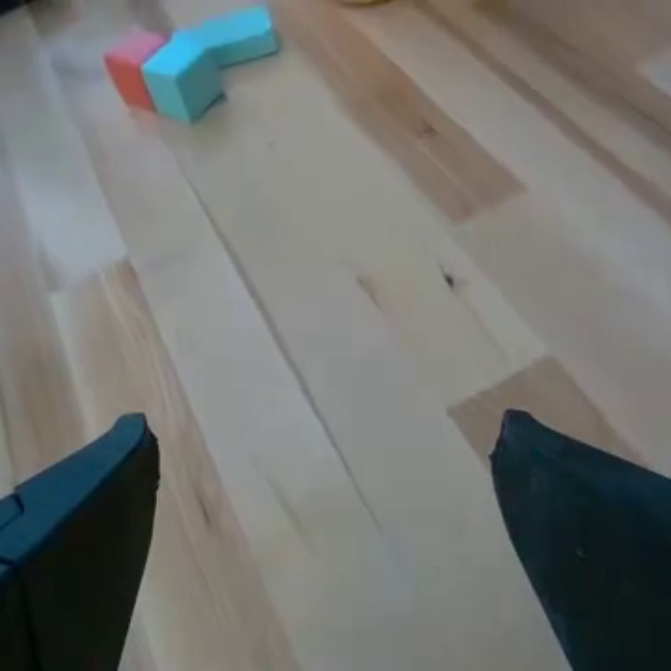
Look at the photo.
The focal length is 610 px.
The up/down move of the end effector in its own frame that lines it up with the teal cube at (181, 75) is 8.0 cm up.
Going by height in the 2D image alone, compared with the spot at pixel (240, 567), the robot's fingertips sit higher.
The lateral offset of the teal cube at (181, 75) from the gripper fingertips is 5.8 cm to the left.
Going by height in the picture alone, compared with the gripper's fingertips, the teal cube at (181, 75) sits higher.
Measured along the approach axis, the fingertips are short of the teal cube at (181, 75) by 25.9 cm.
